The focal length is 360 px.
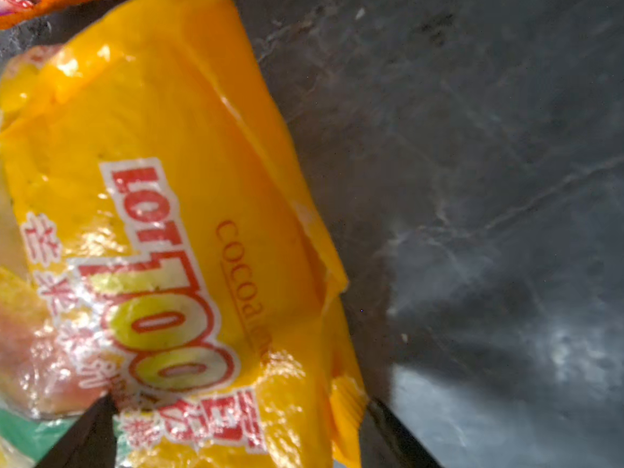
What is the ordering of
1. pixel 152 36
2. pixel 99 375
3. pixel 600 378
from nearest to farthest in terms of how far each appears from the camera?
pixel 152 36
pixel 99 375
pixel 600 378

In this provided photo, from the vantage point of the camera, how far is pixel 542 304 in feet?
0.33

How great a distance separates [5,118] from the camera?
0.215ft

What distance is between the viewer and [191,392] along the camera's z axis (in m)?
0.08

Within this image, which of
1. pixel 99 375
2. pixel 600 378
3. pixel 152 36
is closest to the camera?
pixel 152 36

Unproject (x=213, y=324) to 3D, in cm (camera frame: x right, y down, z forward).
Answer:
(-2.2, 1.8, 7.7)

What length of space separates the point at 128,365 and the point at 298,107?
77mm

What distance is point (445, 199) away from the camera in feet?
0.32

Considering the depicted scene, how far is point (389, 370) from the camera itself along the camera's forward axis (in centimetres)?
11.8

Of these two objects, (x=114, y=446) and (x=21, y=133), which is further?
(x=114, y=446)

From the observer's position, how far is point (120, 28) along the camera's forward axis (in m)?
0.06

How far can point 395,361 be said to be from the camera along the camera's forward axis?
0.12 meters

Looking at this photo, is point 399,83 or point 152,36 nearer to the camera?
point 152,36

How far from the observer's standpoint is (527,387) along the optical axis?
0.11 metres

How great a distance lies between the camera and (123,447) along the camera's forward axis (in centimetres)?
9.0

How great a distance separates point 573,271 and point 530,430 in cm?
4.2

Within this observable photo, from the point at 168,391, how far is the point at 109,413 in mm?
16

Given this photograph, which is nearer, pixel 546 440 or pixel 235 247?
pixel 235 247

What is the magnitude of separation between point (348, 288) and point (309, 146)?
42 millimetres

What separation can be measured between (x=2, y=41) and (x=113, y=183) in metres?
0.15

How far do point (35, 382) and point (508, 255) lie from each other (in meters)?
0.12

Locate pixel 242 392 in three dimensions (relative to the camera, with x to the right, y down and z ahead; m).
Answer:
(-0.017, 0.035, 0.086)

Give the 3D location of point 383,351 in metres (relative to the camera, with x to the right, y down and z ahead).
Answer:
(0.019, 0.033, 0.117)
